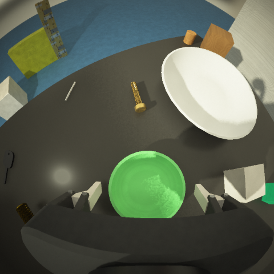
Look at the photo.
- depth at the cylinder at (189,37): 218 mm
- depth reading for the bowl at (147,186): 151 mm
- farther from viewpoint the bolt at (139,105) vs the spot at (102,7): The spot at (102,7)
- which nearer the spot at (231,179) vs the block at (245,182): The block at (245,182)
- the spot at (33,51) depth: 922 mm
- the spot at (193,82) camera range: 199 mm
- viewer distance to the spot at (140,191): 149 mm
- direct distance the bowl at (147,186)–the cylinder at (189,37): 292 mm
